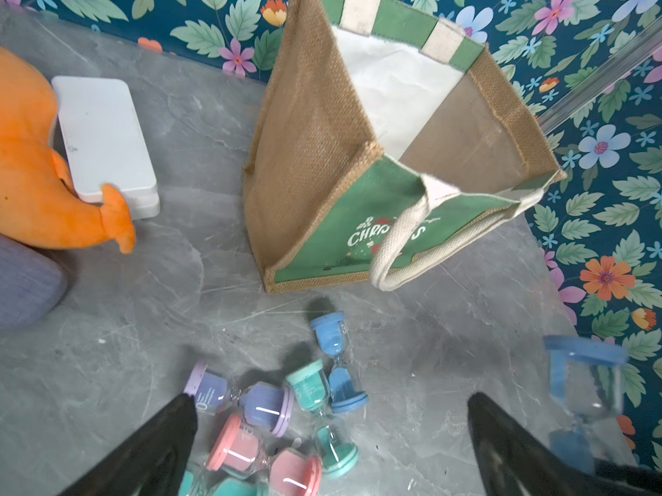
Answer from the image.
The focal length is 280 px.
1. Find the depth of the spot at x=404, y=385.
Approx. 37.0 cm
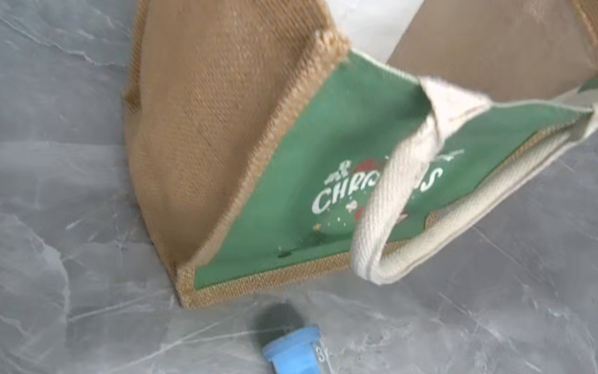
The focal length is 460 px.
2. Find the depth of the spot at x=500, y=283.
Approx. 45.4 cm
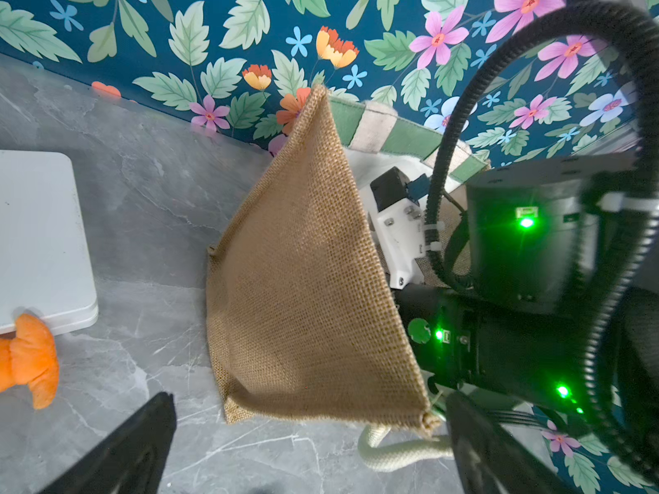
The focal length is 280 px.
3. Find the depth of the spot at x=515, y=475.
Approx. 6.7 cm
